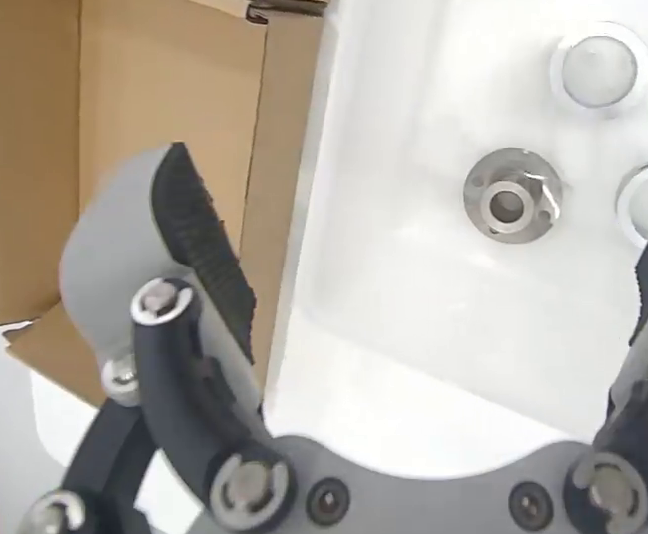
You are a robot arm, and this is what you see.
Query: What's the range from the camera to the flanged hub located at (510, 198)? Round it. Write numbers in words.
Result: twenty-five centimetres
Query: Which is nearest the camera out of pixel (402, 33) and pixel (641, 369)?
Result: pixel (641, 369)
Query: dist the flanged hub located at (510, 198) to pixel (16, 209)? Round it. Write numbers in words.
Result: thirty-eight centimetres
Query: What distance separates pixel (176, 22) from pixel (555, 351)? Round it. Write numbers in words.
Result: thirty-three centimetres
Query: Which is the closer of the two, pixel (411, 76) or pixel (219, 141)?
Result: pixel (411, 76)
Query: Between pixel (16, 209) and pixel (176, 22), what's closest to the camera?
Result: pixel (176, 22)
